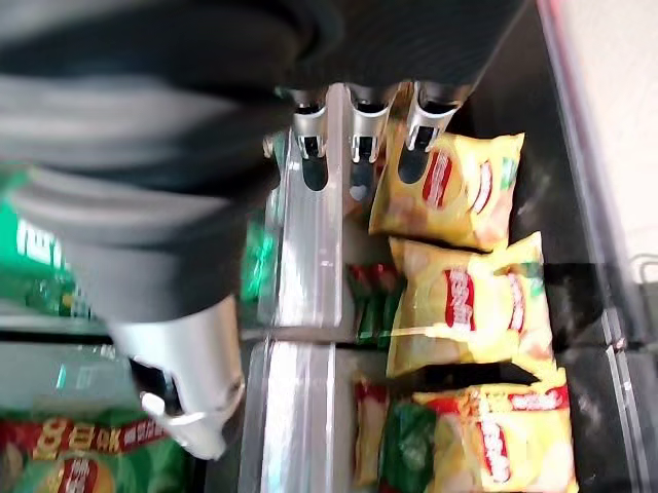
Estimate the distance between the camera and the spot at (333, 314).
0.193 metres.
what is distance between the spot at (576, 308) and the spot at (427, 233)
0.221 metres.
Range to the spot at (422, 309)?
0.444 metres.
